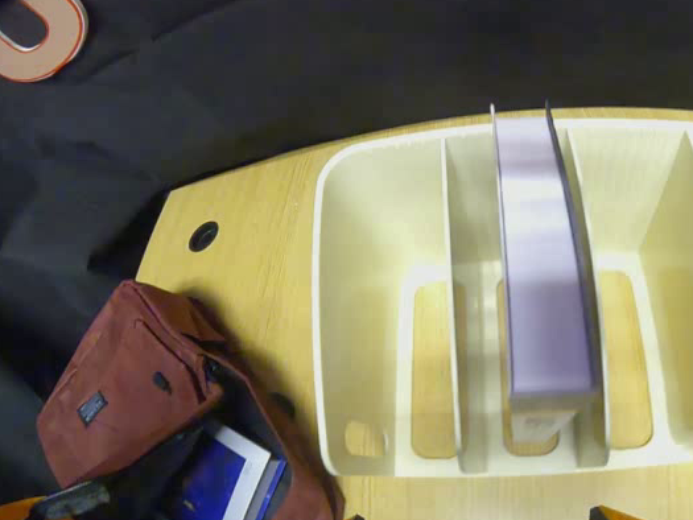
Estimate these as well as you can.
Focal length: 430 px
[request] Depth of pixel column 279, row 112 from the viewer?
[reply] Roughly 20.4 in
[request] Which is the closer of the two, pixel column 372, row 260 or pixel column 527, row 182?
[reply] Pixel column 527, row 182
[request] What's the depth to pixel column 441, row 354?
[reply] Roughly 13.9 in
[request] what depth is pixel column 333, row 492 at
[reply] Roughly 12.8 in
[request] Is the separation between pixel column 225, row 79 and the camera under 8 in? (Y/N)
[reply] N
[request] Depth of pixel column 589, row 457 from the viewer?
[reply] Roughly 8.9 in
